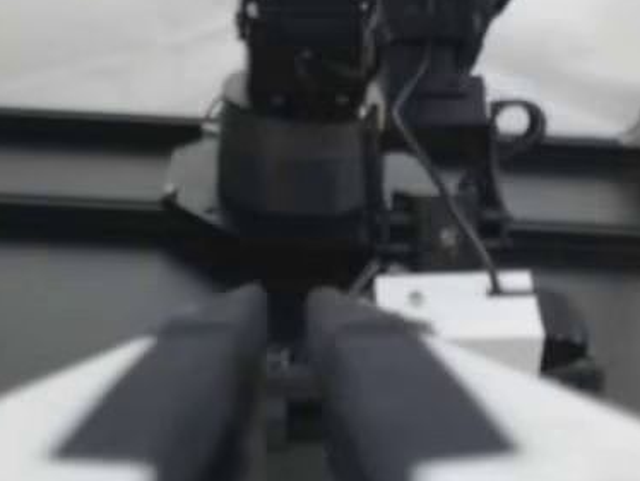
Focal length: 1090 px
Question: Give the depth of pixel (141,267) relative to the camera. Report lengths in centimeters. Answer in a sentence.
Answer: Pixel (141,267) lies at roughly 72.6 centimeters from the camera.

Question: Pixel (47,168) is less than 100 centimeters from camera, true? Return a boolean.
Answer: true

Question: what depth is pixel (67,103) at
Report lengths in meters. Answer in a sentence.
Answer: Along the camera's viewing axis, pixel (67,103) is 1.017 meters out.

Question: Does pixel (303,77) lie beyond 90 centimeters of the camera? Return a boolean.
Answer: false

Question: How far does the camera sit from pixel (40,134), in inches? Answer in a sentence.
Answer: The z-distance from the camera to pixel (40,134) is 35.7 inches.

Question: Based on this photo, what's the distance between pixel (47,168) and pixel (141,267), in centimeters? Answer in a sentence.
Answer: The Euclidean distance from pixel (47,168) to pixel (141,267) measures 17.2 centimeters.

